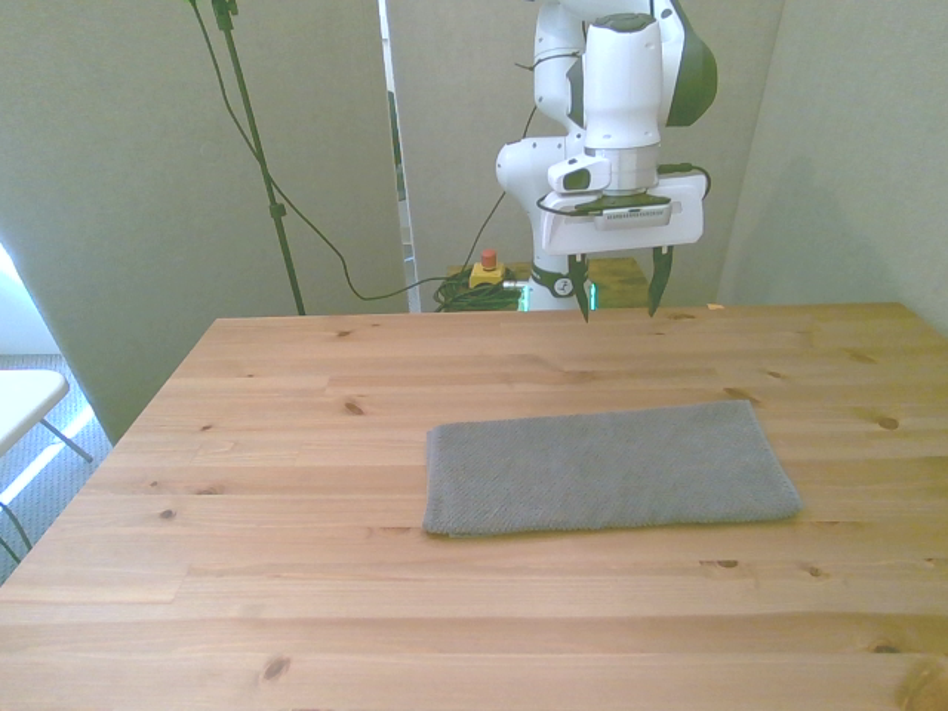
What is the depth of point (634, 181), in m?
0.65
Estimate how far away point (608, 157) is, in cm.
64.5
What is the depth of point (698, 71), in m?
0.67
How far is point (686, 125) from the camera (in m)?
0.72
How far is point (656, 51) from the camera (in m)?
0.60
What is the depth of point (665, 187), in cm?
68.0
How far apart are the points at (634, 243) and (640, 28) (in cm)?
23.3
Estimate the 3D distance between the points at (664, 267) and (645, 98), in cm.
21.1
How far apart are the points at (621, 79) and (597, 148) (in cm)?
7.5
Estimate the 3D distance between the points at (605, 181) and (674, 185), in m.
0.09
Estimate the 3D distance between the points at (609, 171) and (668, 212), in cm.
10.1
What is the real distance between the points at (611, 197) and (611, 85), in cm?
12.3
